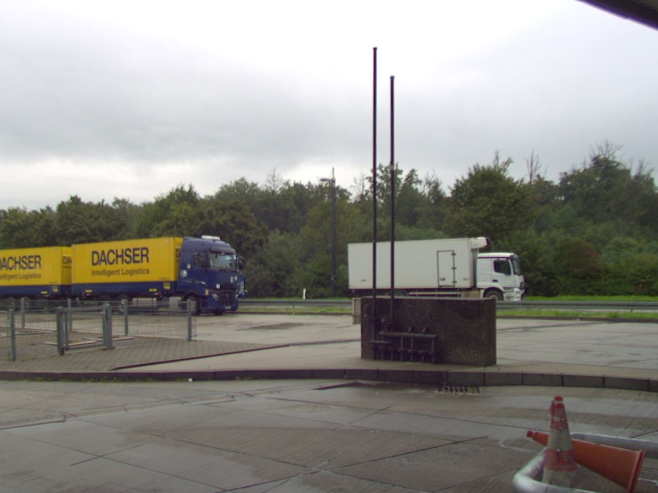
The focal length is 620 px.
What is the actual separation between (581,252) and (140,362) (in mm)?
38280

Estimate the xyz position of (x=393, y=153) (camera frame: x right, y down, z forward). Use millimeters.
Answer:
(1036, -1508, 10646)

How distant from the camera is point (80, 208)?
61.9 m

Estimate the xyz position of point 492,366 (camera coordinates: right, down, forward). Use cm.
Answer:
(250, 183, 991)

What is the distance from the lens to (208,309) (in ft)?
97.7

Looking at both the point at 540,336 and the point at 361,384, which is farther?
the point at 540,336

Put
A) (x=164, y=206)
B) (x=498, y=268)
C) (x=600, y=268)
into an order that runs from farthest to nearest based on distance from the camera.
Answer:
1. (x=164, y=206)
2. (x=600, y=268)
3. (x=498, y=268)

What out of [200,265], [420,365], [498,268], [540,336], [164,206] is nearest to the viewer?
[420,365]

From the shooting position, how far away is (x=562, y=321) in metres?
24.9

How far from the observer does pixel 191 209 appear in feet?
184

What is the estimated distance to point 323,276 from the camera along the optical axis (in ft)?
156

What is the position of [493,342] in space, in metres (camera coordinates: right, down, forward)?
(2.55, 1.48, 10.11)

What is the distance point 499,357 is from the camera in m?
10.3

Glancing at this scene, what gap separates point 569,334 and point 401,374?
10.6 m

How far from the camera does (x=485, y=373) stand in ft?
30.7

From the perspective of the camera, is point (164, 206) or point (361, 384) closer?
point (361, 384)

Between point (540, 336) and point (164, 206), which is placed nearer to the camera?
point (540, 336)

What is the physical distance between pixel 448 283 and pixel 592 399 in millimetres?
29458

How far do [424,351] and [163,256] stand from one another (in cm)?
2319

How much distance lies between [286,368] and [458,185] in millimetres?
39188

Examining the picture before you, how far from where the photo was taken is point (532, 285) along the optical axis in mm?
42729

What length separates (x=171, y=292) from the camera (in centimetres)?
3078

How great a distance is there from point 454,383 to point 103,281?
27.6 metres
